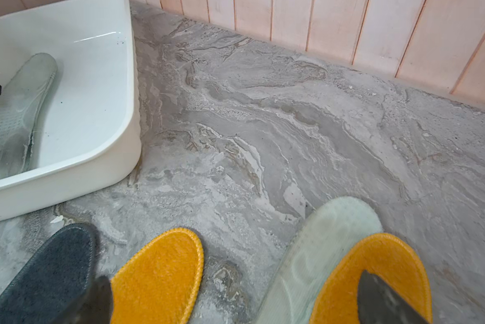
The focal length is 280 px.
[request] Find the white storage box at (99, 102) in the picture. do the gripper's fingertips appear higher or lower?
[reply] Lower
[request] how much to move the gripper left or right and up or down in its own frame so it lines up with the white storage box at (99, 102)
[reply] Left by 21 cm, down by 6 cm
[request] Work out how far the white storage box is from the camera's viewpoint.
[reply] 41 cm
